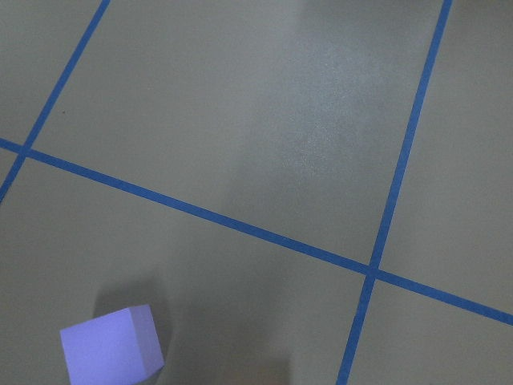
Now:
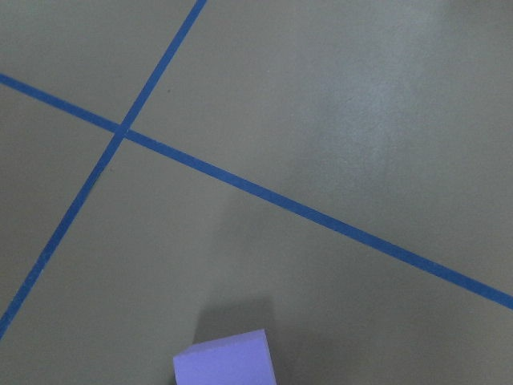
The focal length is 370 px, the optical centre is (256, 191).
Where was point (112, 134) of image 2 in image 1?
[16, 154]
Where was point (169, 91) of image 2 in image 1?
[64, 112]
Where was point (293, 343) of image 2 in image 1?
[177, 313]
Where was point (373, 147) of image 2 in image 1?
[239, 147]
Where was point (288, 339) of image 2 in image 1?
[172, 311]
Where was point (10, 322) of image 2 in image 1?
out of view
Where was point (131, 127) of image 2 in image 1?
[32, 147]
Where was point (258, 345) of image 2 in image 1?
[131, 315]
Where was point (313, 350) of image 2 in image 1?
[193, 317]
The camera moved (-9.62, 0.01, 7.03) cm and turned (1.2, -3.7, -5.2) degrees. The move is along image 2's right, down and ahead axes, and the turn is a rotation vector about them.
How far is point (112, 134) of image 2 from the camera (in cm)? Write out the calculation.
In image 1: (16, 154)
Lens distortion: small
With the camera's turn undone = (16, 154) rotated by (-1.2, 3.7, 5.2) degrees = (53, 143)
Parallax in x = 53 - 112 = -59 px
Pixels from centre = 53 - 256 = -203 px
Depth = (focal length × move right - pixels from centre × move ahead) / parallax = (370 × (-9.62) - (-203) × 7.03) / (-59) = (-3559.4 - (-1427.09)) / (-59) = -2132.31 / (-59) = 36.1 cm
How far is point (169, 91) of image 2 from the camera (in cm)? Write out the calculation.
In image 1: (64, 112)
Lens distortion: small
With the camera's turn undone = (64, 112) rotated by (-1.2, 3.7, 5.2) degrees = (101, 107)
Parallax in x = 101 - 169 = -68 px
Pixels from centre = 101 - 256 = -155 px
Depth = (focal length × move right - pixels from centre × move ahead) / parallax = (370 × (-9.62) - (-155) × 7.03) / (-68) = (-3559.4 - (-1089.65)) / (-68) = -2469.75 / (-68) = 36.3 cm
